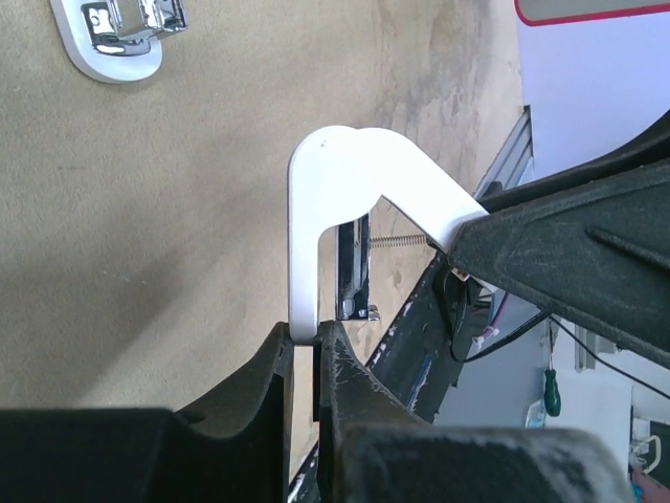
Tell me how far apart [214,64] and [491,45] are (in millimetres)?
417

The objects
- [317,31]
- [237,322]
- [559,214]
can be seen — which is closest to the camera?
[559,214]

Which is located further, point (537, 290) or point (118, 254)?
point (118, 254)

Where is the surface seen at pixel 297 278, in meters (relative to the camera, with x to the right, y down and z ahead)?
(-0.010, 0.007, 0.125)

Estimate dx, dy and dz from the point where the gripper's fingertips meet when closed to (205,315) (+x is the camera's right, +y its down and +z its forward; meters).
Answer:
(-0.045, 0.000, 0.034)

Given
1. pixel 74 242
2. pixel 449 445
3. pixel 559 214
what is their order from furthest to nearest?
pixel 74 242, pixel 559 214, pixel 449 445

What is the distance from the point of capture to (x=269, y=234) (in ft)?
0.693

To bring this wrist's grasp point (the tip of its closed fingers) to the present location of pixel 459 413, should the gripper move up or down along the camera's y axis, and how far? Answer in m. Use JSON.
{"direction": "down", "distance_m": 0.128}

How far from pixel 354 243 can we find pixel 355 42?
18.2cm

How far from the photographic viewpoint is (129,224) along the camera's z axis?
0.153 metres

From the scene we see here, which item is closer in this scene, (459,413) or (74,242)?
(74,242)

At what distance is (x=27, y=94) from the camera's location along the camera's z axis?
0.125 m

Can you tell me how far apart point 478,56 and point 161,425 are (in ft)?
1.659

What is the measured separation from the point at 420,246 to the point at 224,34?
0.735 ft

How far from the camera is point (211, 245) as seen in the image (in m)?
0.183

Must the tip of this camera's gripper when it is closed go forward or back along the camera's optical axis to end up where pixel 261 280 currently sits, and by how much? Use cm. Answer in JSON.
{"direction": "forward", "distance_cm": 6.0}

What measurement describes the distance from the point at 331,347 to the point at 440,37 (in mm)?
340

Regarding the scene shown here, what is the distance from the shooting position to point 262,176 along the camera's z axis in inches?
8.10

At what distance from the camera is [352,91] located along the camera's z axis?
0.265 meters

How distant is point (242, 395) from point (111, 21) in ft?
0.373

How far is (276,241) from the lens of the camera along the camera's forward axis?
0.709 ft

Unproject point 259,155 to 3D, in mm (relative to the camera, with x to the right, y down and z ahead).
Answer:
(-34, -43, 203)

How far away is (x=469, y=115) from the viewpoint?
0.446 m

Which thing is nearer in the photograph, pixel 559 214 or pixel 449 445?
pixel 449 445

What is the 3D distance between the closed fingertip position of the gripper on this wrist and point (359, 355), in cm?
14.6

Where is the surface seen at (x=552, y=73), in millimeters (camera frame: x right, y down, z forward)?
(290, -237, 597)

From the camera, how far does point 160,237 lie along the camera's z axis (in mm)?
163
